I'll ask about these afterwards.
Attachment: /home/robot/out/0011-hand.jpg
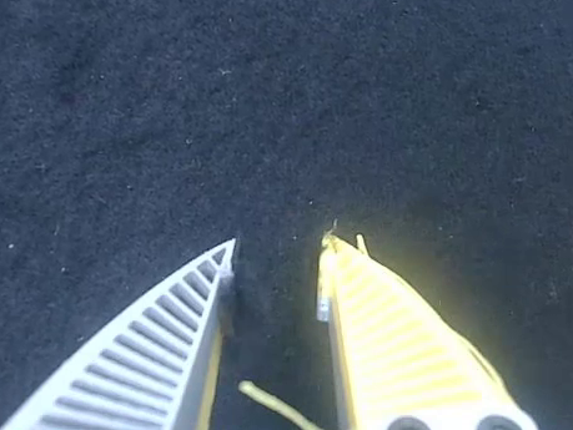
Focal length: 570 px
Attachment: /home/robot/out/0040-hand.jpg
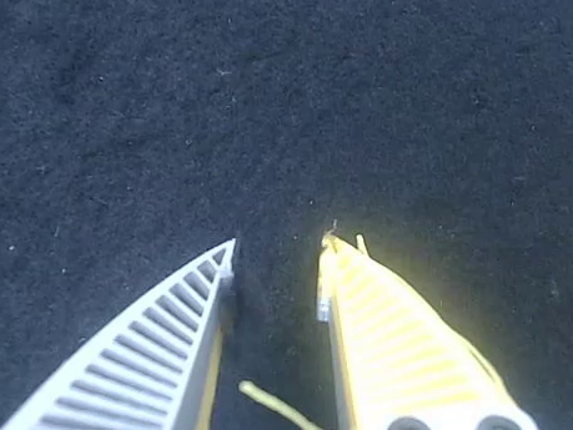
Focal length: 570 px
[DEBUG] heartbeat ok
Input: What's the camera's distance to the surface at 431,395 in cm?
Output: around 8.8 centimeters
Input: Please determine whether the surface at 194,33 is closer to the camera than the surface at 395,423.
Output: no
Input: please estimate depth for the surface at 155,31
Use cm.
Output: around 20.0 centimeters
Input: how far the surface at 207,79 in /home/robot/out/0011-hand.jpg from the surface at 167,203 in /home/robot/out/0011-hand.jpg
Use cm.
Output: around 4.8 centimeters
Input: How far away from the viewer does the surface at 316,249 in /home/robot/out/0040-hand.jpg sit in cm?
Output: around 18.7 centimeters
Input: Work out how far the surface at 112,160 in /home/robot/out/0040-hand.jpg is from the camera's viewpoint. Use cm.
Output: around 18.3 centimeters
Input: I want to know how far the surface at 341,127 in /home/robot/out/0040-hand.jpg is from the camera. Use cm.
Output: around 20.3 centimeters
